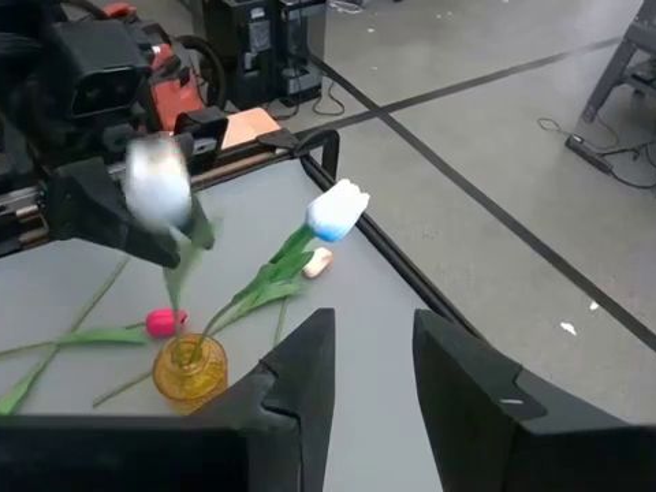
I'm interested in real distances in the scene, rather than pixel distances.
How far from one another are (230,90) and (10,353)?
2.008 m

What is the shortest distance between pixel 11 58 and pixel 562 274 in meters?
1.867

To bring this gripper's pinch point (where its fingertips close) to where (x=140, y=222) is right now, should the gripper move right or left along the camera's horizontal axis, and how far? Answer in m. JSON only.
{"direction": "left", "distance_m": 0.120}

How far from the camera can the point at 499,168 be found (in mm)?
2164

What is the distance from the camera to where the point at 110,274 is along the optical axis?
58.5 centimetres

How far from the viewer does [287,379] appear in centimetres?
6.8

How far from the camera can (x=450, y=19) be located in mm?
3314

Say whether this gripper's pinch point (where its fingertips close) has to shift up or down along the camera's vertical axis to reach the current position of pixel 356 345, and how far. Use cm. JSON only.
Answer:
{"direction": "down", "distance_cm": 10.3}

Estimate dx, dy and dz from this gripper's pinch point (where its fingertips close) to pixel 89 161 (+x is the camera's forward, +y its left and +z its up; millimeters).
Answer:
(154, 153, 69)

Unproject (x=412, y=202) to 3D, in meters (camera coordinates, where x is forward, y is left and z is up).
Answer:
(1.963, -0.374, 0.191)

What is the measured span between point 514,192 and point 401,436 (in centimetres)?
183.3

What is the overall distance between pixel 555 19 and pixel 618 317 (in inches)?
111.31

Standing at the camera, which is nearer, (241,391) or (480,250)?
(241,391)

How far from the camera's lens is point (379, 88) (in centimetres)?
260.1

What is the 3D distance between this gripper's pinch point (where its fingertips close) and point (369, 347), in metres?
0.452

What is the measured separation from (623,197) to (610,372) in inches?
40.02

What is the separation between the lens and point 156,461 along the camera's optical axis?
0.036 m

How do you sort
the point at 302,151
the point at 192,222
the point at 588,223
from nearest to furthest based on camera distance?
1. the point at 192,222
2. the point at 302,151
3. the point at 588,223

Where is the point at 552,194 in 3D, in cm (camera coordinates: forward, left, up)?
(206.3, -106.3, 24.2)

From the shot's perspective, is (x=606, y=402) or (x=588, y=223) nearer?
(x=606, y=402)

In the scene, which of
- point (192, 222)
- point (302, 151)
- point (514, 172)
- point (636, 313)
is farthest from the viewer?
point (514, 172)

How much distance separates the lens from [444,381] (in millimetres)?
82

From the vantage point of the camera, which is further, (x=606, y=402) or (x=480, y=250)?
(x=480, y=250)

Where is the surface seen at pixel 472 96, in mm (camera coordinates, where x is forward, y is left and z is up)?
(2610, -858, 890)

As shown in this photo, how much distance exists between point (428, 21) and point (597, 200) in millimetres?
1968

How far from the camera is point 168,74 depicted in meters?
1.731

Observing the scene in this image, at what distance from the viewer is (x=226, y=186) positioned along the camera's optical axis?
27.53 inches
